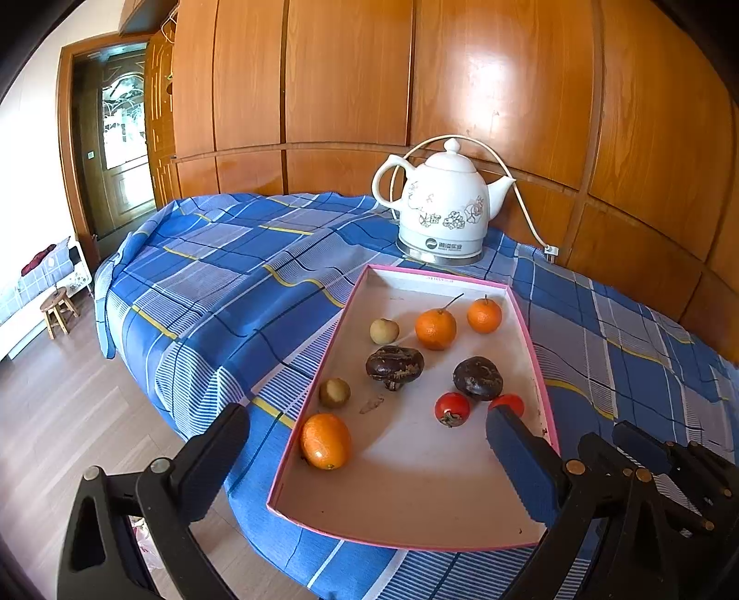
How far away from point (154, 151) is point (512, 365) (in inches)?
108.55

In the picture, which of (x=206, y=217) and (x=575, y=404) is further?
(x=206, y=217)

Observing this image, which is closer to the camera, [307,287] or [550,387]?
[550,387]

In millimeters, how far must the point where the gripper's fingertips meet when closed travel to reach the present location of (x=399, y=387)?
115

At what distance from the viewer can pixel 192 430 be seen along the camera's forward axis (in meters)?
0.216

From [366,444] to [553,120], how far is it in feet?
2.013

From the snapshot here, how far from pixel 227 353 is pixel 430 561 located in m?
0.259

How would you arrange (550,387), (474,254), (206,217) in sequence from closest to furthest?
(550,387) → (474,254) → (206,217)

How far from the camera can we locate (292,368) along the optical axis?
258mm

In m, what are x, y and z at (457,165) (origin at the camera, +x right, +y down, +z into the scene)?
(0.136, -0.236, 0.367)

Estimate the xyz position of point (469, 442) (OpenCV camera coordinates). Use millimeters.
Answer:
(80, 94, 197)

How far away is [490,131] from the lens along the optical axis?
0.432 metres

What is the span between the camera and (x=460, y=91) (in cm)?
40.8

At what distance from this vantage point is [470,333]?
29.8 cm

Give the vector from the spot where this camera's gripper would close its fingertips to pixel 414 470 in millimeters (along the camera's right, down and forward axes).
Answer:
(33, 71, 50)

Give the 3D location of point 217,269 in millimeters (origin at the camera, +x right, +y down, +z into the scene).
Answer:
(-244, -86, 411)

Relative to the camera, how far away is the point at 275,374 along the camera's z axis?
248mm

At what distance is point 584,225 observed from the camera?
430mm

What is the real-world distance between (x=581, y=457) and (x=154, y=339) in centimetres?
43.4

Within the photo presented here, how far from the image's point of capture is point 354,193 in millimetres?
674

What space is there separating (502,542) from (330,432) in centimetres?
14.3

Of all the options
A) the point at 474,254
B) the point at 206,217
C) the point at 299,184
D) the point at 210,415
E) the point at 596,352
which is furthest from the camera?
the point at 299,184

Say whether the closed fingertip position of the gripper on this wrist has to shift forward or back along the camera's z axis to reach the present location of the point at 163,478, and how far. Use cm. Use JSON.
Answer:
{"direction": "back", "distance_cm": 7.6}

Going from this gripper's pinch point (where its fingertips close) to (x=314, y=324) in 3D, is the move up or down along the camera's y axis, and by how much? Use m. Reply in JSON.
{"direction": "up", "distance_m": 0.032}

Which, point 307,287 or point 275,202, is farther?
point 275,202

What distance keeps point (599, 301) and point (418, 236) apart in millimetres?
356

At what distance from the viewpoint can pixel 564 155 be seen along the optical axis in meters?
0.378
